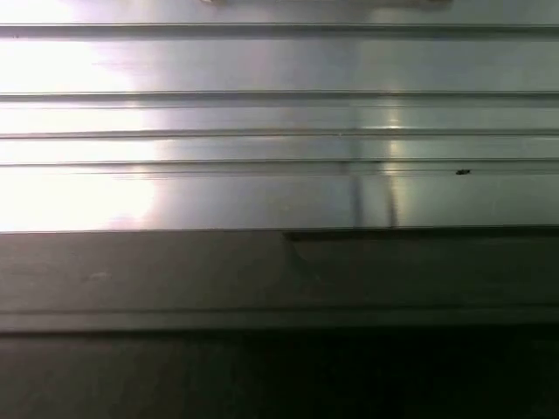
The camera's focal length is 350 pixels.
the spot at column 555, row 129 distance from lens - 8.0 in
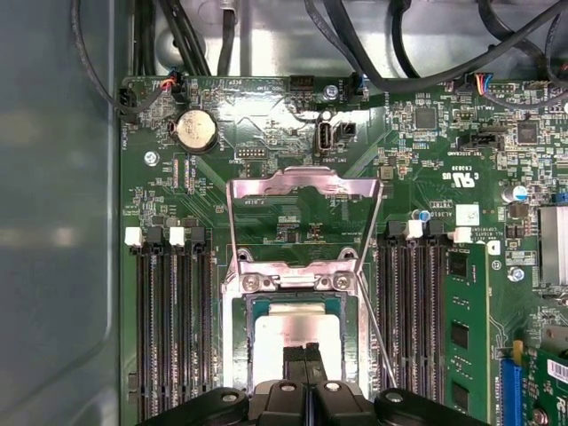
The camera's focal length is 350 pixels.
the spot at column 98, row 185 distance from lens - 6.5 in
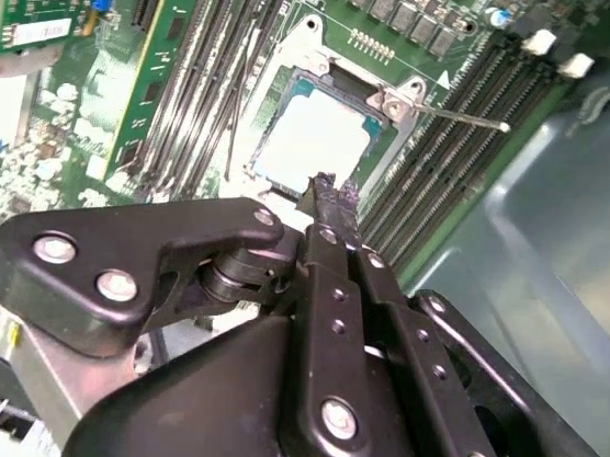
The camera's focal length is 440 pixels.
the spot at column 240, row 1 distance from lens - 7.5 in
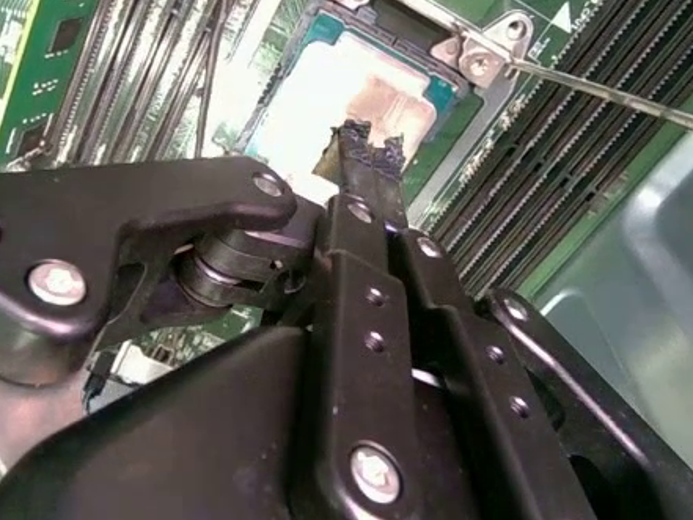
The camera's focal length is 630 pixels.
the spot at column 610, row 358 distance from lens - 7.2 in
